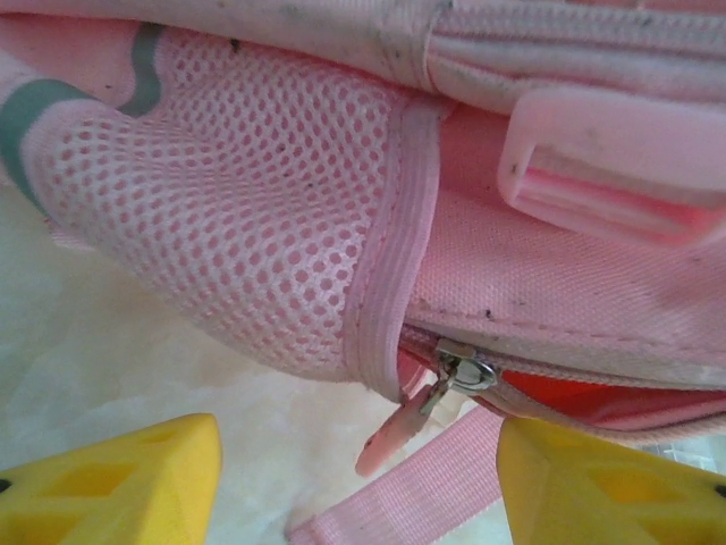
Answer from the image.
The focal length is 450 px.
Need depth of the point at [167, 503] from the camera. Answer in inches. 2.7 in
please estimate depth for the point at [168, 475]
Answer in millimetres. 70 mm
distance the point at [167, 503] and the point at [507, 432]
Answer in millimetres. 63 mm
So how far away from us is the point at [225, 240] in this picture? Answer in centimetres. 9.2 cm
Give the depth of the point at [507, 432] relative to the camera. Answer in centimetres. 8.9 cm
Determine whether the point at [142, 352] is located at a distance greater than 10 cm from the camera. Yes
